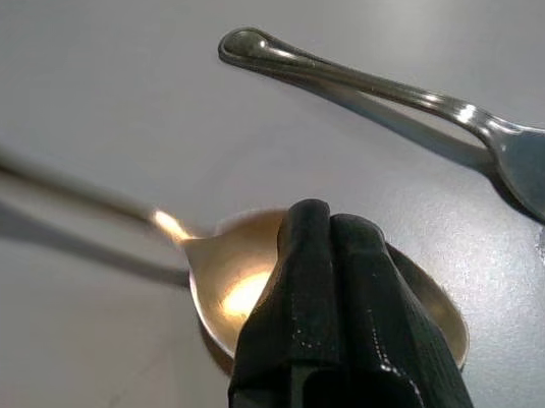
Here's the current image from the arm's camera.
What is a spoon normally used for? It is used for eating, stirring or scooping food.
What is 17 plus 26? 17 plus 26 is 43.
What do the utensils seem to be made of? They seem to be made of shiny metal.
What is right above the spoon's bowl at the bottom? The black gripper fingers
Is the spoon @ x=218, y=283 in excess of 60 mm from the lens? Yes
